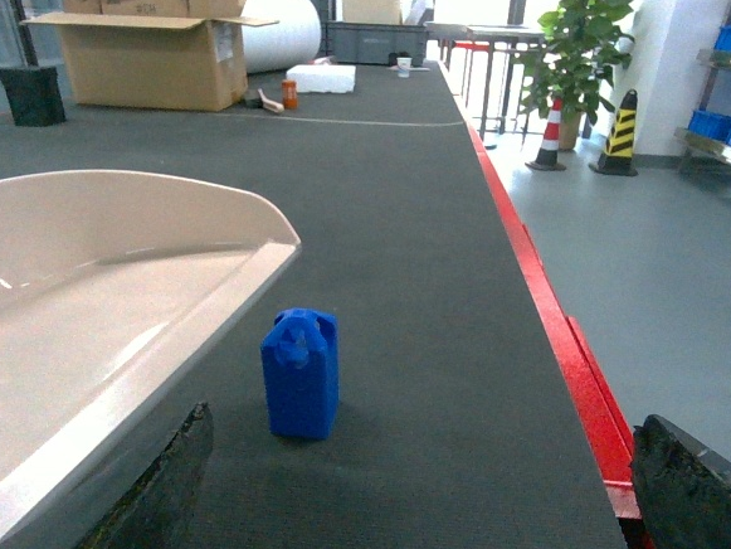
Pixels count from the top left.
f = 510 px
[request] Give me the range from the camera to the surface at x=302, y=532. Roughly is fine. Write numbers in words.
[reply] three hundred three millimetres
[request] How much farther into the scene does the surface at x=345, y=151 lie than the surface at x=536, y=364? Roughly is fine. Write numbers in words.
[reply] six hundred seventy-nine millimetres
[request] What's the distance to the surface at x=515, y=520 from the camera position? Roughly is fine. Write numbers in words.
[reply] three hundred ten millimetres
